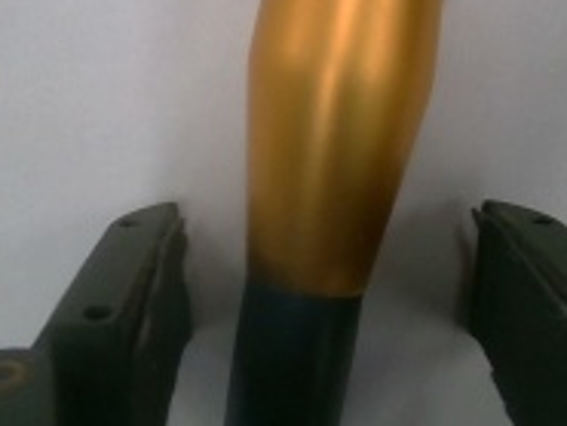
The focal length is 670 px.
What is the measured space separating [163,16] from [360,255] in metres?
0.051

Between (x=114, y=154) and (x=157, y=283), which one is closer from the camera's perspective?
(x=157, y=283)

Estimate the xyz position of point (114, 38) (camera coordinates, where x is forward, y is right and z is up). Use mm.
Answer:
(102, -26, 27)

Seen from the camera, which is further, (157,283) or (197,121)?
(197,121)

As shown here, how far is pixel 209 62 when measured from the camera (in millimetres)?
103

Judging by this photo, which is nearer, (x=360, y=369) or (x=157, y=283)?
(x=157, y=283)

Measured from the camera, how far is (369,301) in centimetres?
10.8

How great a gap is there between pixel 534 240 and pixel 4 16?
0.273ft

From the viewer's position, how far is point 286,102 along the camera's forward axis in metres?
0.079

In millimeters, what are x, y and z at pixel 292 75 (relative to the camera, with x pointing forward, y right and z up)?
(78, 1, 16)

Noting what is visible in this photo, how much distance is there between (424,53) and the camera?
2.84 inches

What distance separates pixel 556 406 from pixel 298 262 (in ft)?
0.103

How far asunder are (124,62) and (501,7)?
5.9cm

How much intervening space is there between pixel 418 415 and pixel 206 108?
61 mm

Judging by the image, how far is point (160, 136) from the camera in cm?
10.4

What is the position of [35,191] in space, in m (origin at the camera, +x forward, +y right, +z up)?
(0.104, -0.039, 0.003)

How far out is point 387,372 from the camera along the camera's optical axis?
10.9 centimetres

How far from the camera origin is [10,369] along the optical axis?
63mm

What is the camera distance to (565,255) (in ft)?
0.251

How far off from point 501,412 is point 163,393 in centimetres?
6.0

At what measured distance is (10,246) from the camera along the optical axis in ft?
0.343
